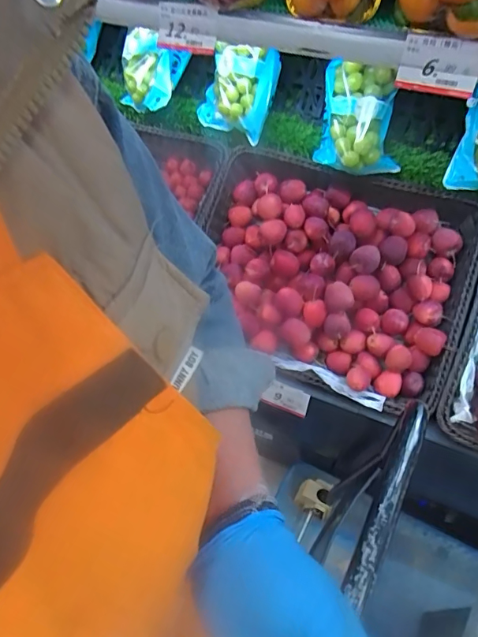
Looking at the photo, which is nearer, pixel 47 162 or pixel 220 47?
pixel 47 162

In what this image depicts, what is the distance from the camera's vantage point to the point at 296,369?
81.4cm

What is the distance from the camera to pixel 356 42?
23.91 inches

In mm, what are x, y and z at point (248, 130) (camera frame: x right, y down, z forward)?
(17, -359, 872)

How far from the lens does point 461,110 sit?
80.8cm

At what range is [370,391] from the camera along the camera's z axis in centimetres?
78.5

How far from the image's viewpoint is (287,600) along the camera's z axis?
9.26 inches

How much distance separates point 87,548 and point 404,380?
69.4cm

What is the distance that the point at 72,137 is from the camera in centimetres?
18.5

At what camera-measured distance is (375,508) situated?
45.4 centimetres

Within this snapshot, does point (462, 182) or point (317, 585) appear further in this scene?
point (462, 182)

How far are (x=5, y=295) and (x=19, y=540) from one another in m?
0.089

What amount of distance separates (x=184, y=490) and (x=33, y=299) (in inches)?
4.76

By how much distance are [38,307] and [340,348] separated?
708mm

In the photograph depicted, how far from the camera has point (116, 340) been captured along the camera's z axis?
0.186 meters

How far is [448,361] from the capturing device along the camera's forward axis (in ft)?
2.500

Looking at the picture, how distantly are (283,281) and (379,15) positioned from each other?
0.437 meters

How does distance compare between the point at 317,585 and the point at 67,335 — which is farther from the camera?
the point at 317,585

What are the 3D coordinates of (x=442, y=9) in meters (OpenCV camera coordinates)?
(0.236, -0.358, 0.529)

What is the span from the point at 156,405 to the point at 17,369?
6.1cm

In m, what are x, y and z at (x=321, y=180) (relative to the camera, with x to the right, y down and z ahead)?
(0.165, -0.276, 0.916)

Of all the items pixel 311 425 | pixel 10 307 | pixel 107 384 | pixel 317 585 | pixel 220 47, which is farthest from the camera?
pixel 311 425

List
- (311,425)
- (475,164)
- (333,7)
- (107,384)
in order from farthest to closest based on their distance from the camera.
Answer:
(311,425), (475,164), (333,7), (107,384)
